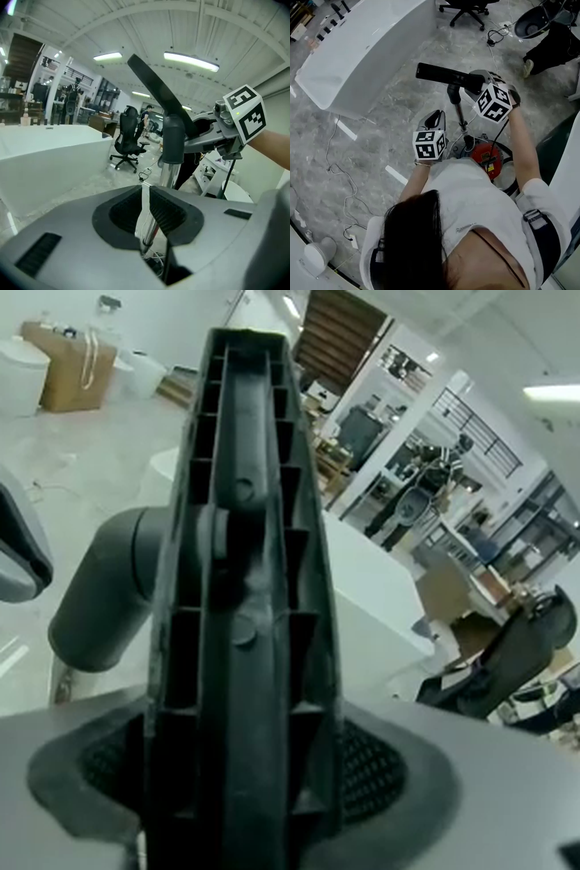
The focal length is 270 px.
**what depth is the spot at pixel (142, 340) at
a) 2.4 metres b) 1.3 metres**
a) 2.4 metres

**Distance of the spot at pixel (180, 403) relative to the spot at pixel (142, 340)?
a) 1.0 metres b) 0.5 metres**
a) 1.0 metres

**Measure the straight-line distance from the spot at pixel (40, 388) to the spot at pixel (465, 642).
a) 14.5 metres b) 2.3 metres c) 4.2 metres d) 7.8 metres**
c) 4.2 metres

